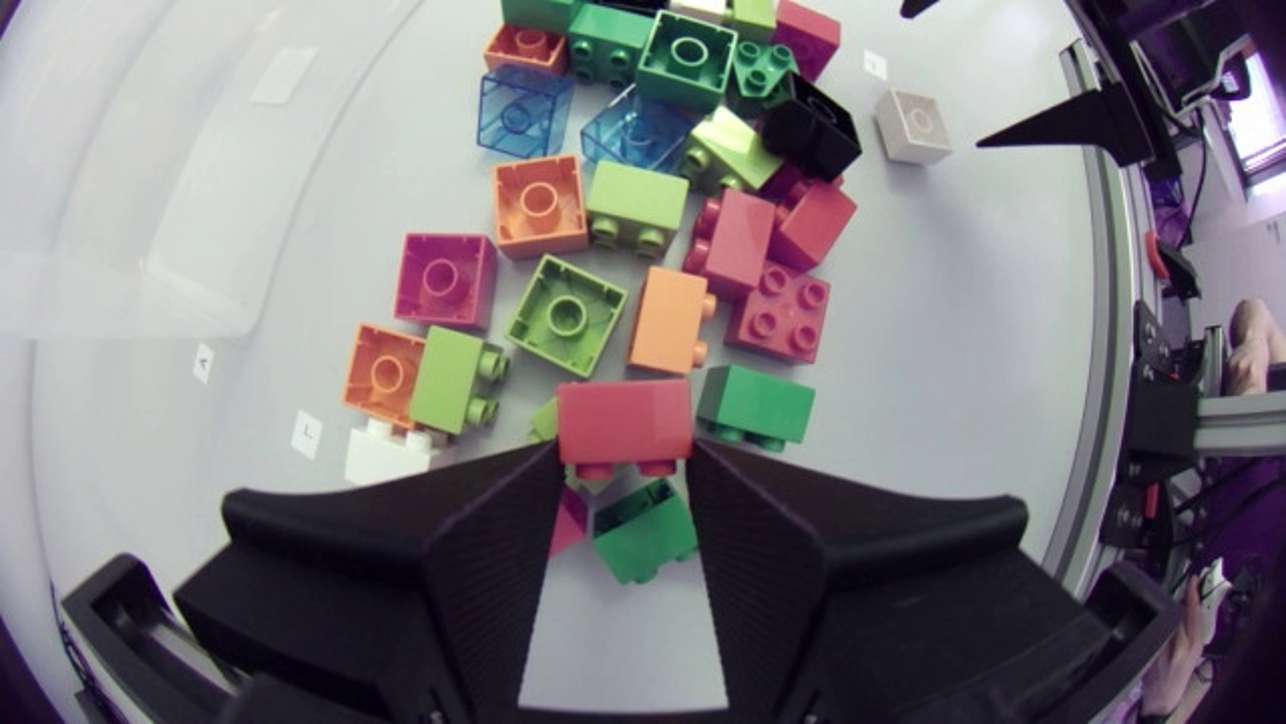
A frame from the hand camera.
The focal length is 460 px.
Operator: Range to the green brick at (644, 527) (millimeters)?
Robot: Roughly 133 mm from the viewpoint.
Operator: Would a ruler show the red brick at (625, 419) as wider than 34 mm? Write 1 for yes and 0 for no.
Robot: 0
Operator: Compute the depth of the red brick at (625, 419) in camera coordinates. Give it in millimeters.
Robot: I'd estimate 102 mm.
